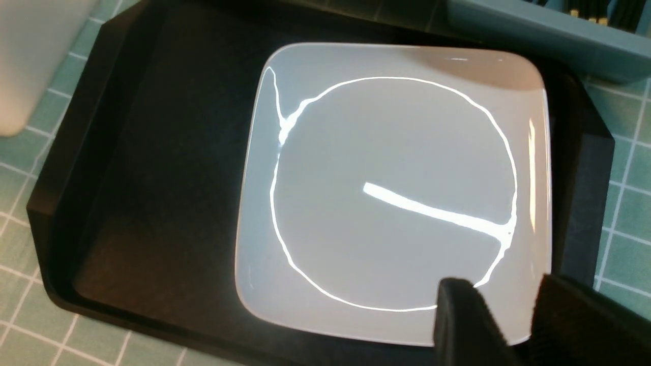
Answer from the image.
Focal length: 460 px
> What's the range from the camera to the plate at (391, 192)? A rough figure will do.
I'd estimate 38 cm.
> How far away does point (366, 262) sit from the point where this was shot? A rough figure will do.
It's roughly 37 cm from the lens.
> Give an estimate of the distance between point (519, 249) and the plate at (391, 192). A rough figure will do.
My estimate is 11 cm.
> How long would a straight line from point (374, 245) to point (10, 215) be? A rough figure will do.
Straight line: 31 cm.
